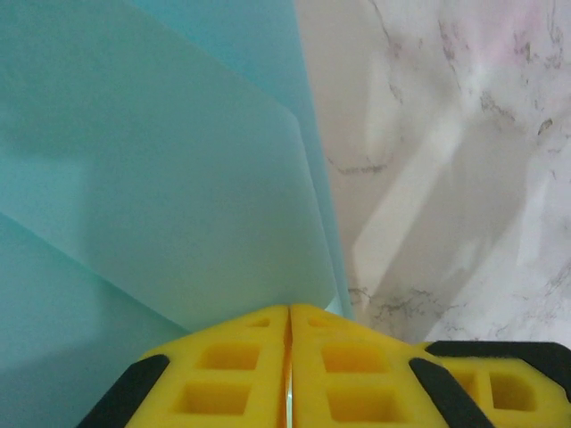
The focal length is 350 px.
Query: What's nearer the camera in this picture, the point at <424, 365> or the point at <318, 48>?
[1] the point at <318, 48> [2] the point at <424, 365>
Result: [2]
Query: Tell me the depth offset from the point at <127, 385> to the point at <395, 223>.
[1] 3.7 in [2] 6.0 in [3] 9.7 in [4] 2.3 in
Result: [4]
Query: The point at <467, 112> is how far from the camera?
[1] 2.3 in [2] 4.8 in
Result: [2]
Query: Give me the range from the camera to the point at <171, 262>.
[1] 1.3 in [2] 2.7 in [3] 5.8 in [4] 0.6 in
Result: [2]
